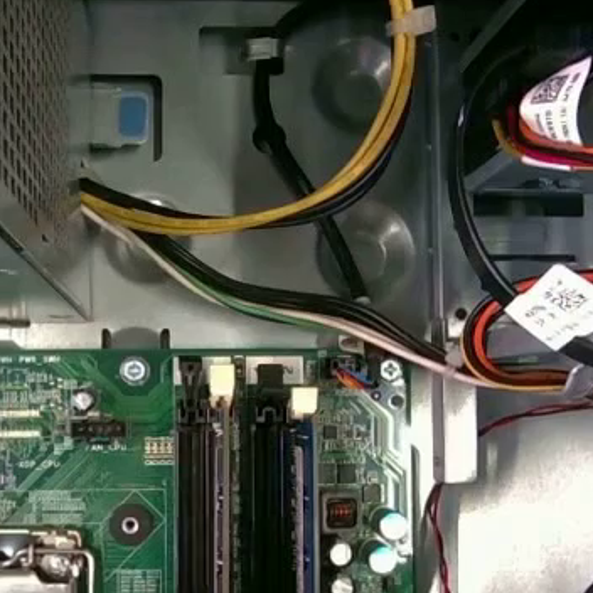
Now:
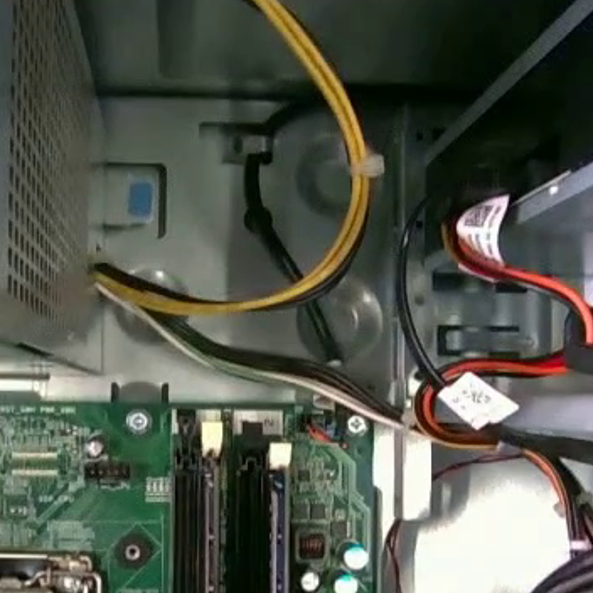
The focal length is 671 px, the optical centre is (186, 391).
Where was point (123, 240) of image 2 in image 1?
[114, 163]
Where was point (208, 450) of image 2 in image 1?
[217, 399]
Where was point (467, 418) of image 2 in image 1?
[544, 337]
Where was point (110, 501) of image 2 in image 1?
[102, 465]
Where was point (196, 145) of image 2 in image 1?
[195, 54]
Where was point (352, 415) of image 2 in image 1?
[386, 358]
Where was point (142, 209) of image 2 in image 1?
[134, 128]
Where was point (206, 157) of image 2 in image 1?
[207, 68]
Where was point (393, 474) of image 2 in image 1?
[432, 431]
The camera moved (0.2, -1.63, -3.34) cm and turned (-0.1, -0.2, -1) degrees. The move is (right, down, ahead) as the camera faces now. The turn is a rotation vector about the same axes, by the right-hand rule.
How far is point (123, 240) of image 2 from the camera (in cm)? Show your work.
In image 1: (114, 163)
Lens distortion: small
Corrected for the turn = (114, 163) rotated by (0.1, 0.2, 1) degrees = (120, 161)
Parallax in y = 161 - 240 = -79 px
Pixels from centre = 161 - 391 = -230 px
Depth = (focal length * move down - pixels from centre * move ahead) / parallax = (671 * (-1.63) - (-230) * (-3.34)) / (-79) = (-1093.73 - 768.2) / (-79) = -1861.93 / (-79) = 23.6 cm
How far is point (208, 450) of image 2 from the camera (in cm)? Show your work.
In image 1: (217, 399)
Lens distortion: small
Corrected for the turn = (217, 399) rotated by (0.1, 0.2, 1) degrees = (219, 398)
Parallax in y = 398 - 450 = -52 px
Pixels from centre = 398 - 391 = 7 px
Depth = (focal length * move down - pixels from centre * move ahead) / parallax = (671 * (-1.63) - 7 * (-3.34)) / (-52) = (-1093.73 - (-23.38)) / (-52) = -1070.35 / (-52) = 20.6 cm
